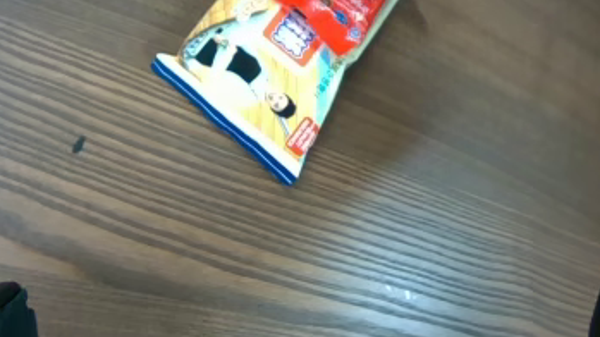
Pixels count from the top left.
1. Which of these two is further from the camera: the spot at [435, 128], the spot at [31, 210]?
the spot at [435, 128]
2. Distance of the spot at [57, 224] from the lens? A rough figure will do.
0.38 m
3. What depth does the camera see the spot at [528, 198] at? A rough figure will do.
0.58 m
